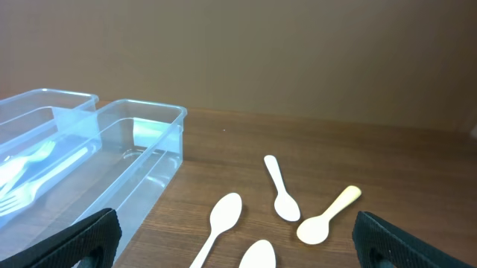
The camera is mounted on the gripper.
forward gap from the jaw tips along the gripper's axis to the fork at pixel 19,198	18.9cm
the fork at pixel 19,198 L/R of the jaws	left
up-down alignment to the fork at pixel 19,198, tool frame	14.8cm down
